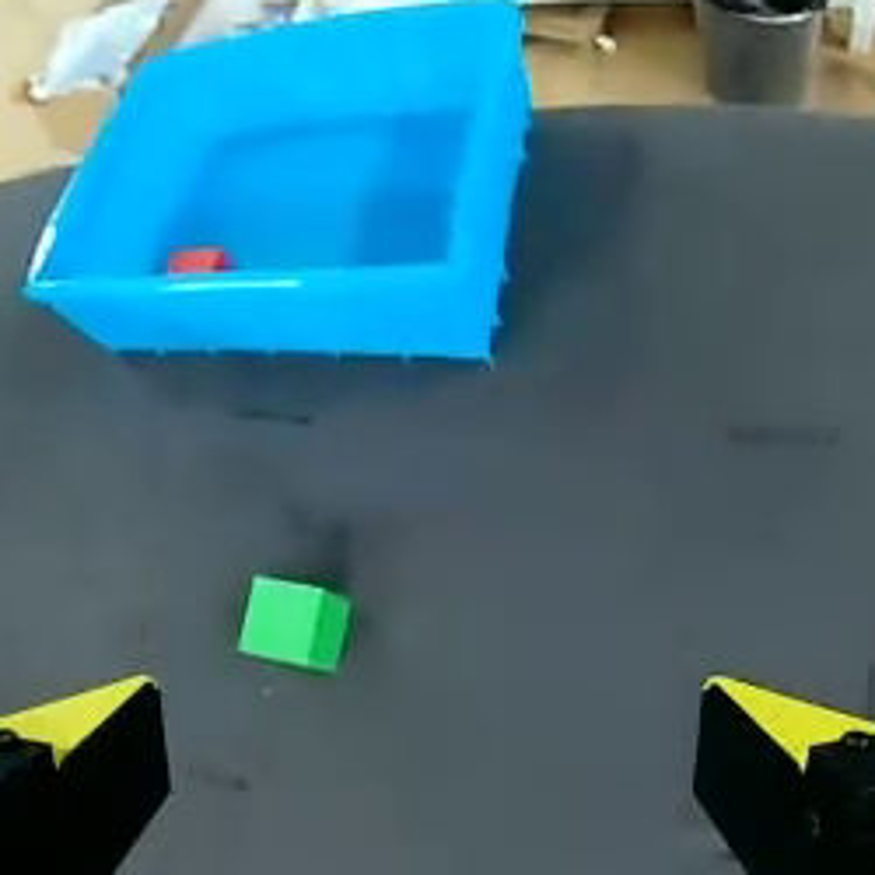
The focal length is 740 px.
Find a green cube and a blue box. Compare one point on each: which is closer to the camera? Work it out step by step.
Green cube: pixel (299, 624), depth ≈ 25.8 cm
Blue box: pixel (278, 316), depth ≈ 30.0 cm
Comparison: 25.8 < 30.0
Closer: green cube
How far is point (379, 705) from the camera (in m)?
0.27
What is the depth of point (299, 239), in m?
0.37
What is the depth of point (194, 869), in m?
0.26
